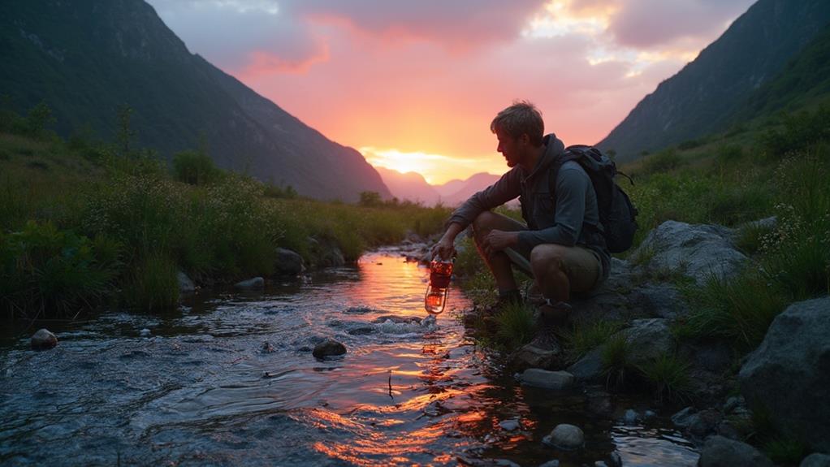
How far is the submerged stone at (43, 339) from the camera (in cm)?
568.4
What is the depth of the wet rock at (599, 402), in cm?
432.0
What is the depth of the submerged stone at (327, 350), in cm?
586.3
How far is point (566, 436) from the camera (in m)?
3.598
